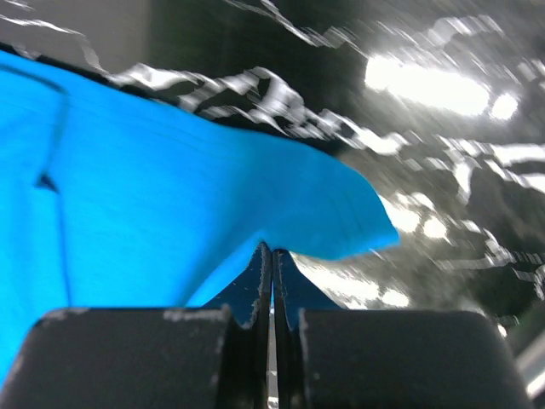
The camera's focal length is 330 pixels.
Looking at the shirt at (154,187) and the spot at pixel (142,19), the camera sits closer to the spot at pixel (142,19).
Along the camera's viewing axis, the spot at pixel (456,186) is 18cm out.
The spot at pixel (526,339) sits 22cm from the camera.
The spot at pixel (289,166) is at a depth of 18cm.
Measured from the camera, the spot at pixel (62,295) is 27cm away.
The scene depth at the spot at pixel (380,357) is 3cm.
In the real scene, the shirt at (154,187) and the spot at pixel (456,186) are separated by 17cm, point to point.
The straight-line distance between the spot at pixel (142,19) and the spot at pixel (509,59) is 17cm.
